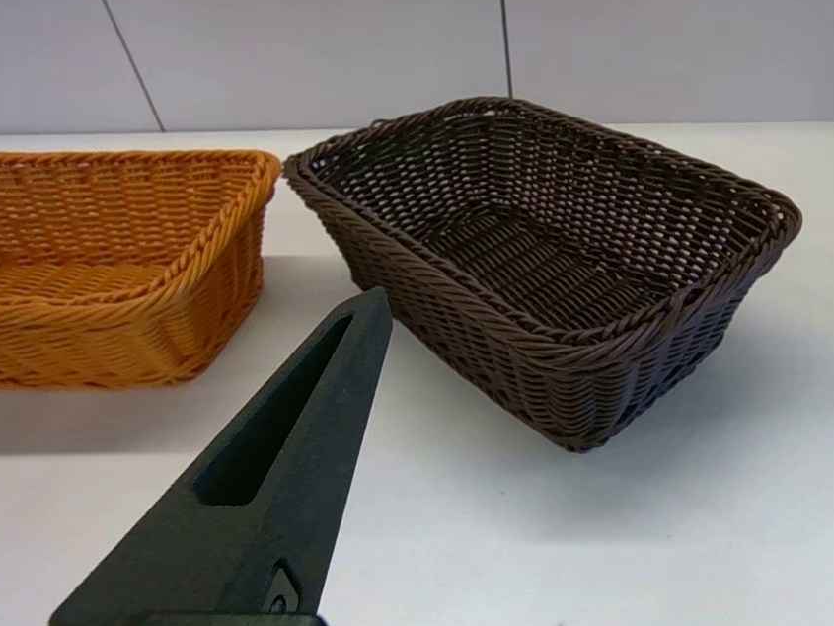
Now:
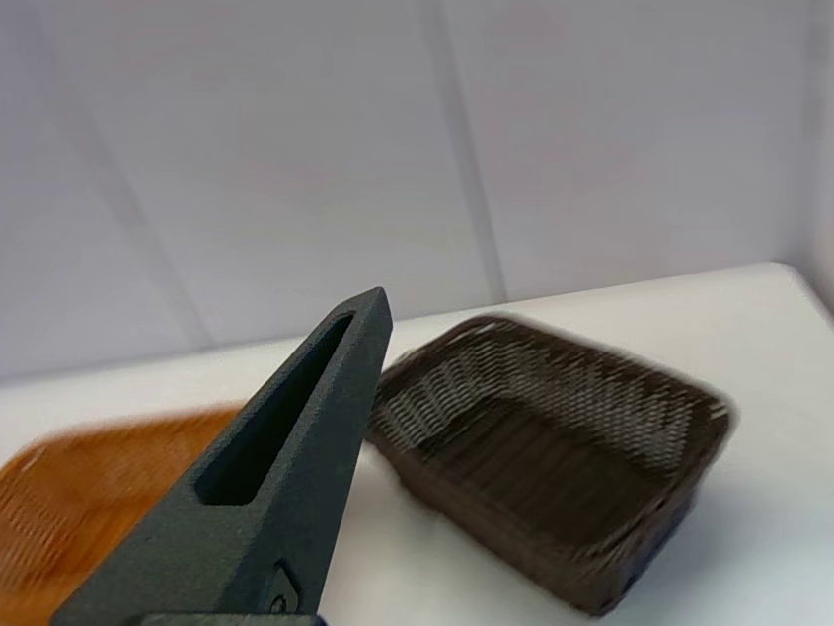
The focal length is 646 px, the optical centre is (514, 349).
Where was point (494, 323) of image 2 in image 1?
[495, 110]
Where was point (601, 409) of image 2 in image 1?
[619, 220]
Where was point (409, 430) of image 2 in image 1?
[373, 220]
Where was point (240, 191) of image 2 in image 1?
out of view
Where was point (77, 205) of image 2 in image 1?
out of view
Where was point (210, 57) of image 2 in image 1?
out of view
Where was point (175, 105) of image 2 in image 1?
out of view
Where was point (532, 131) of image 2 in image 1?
out of view
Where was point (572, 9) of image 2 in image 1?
out of view
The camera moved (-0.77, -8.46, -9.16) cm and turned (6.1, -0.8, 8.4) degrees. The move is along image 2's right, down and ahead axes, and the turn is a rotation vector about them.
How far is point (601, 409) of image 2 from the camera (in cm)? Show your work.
In image 1: (619, 220)
Lens distortion: small
Without the rotation = (619, 220) rotated by (-6.1, 0.8, -8.4) degrees = (612, 276)
Parallax in y = 276 − 409 = -133 px
Pixels from centre = 276 − 349 = -73 px
Depth = (focal length × move down − pixels from centre × move ahead) / parallax = (646 × (-8.46) − (-73) × (-9.16)) / (-133) = (-5465.16 − 668.68) / (-133) = -6133.84 / (-133) = 46.1 cm
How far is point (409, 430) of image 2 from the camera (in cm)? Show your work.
In image 1: (373, 220)
Lens distortion: small
Without the rotation = (373, 220) rotated by (-6.1, 0.8, -8.4) degrees = (372, 311)
Parallax in y = 311 − 430 = -119 px
Pixels from centre = 311 − 349 = -38 px
Depth = (focal length × move down − pixels from centre × move ahead) / parallax = (646 × (-8.46) − (-38) × (-9.16)) / (-119) = (-5465.16 − 348.08) / (-119) = -5813.24 / (-119) = 48.9 cm
